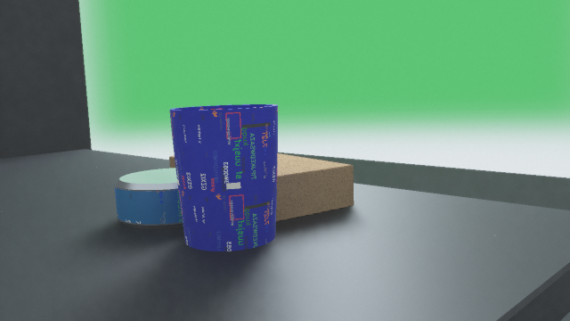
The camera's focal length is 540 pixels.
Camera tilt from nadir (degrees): 82 degrees
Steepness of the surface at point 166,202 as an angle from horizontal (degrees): 90 degrees
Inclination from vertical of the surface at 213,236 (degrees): 4 degrees
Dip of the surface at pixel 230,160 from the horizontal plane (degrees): 87 degrees
